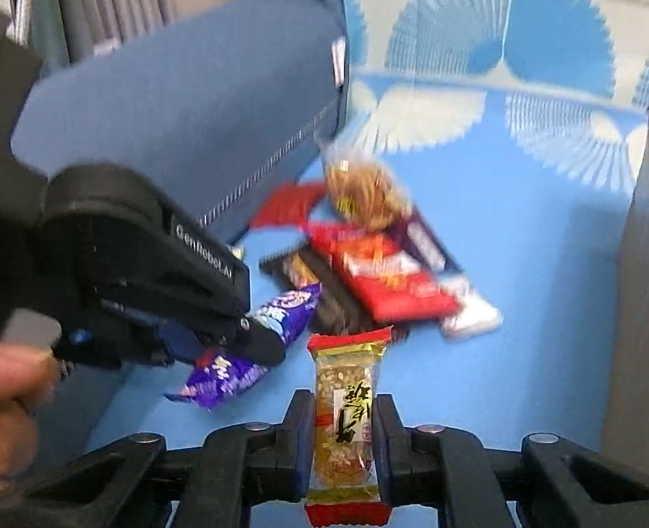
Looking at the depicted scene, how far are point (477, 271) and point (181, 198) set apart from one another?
22.8 centimetres

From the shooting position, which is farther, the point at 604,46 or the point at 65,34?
the point at 65,34

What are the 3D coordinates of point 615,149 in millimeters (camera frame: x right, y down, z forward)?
(312, -127, 475)

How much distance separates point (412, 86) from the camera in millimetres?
595

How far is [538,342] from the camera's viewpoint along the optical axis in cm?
30.6

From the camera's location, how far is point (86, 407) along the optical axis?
29.3 cm

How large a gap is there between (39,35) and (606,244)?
2.736ft

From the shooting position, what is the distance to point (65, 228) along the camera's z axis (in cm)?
13.8

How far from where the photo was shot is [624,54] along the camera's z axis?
18.16 inches

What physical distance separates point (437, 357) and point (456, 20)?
417 millimetres

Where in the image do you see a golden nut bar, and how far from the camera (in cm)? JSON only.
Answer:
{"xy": [347, 415], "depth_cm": 12.2}

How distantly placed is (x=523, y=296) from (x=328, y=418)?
0.849 feet

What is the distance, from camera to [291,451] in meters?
0.093

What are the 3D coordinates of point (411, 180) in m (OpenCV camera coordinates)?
(0.083, -0.080, 0.481)

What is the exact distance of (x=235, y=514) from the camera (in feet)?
0.213

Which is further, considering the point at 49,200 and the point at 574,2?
the point at 574,2

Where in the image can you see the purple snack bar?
(282, 316)

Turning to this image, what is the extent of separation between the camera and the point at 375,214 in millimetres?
387
